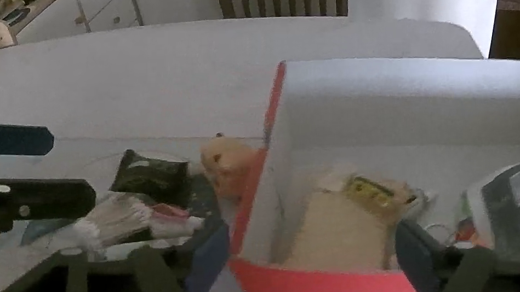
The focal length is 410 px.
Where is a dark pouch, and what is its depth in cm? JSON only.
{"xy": [150, 174], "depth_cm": 38.8}
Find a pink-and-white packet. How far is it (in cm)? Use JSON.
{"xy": [171, 221], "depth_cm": 35.0}
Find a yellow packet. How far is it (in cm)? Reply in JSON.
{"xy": [367, 188], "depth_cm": 31.2}
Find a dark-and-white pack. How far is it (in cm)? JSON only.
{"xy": [514, 202], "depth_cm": 29.2}
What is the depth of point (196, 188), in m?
0.41
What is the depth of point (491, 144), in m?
0.41
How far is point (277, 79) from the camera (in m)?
0.36
